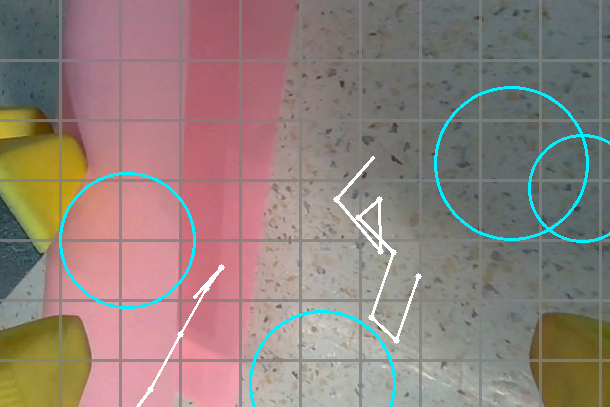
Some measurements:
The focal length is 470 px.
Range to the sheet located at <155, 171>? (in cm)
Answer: 16.3
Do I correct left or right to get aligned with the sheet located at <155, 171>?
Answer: left
